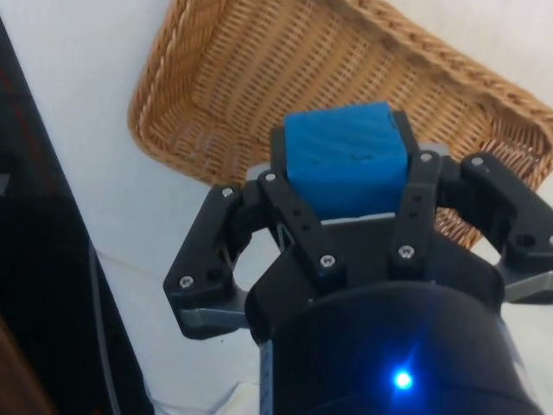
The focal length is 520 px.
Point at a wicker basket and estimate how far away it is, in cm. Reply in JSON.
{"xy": [225, 104], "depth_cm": 43.8}
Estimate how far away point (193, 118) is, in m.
0.439
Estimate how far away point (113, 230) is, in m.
0.565
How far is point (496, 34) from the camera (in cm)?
39.5
